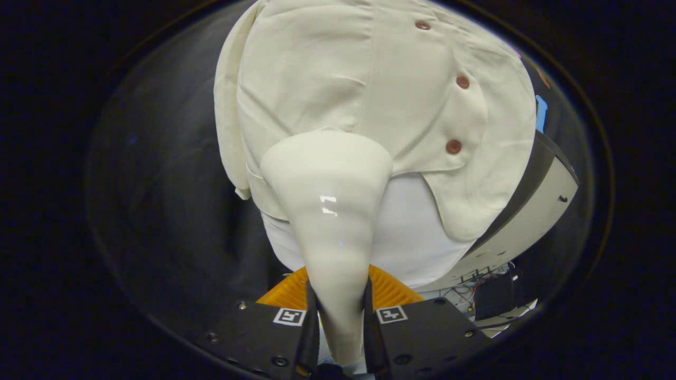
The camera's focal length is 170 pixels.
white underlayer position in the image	x=406, y=233
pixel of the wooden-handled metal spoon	No wooden-handled metal spoon in this image
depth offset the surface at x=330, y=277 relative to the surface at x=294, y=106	-28 millimeters
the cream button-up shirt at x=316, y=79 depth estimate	111 millimeters
